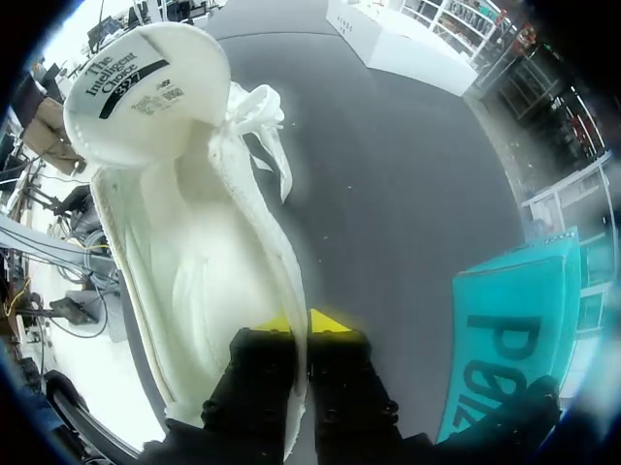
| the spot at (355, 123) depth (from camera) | 23.8 cm |
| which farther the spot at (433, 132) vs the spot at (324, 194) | The spot at (433, 132) |
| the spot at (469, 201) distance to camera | 23.4 cm |
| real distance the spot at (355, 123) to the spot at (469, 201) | 20.6 cm |
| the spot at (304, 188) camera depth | 20.8 cm |
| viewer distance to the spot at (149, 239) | 17.3 cm |
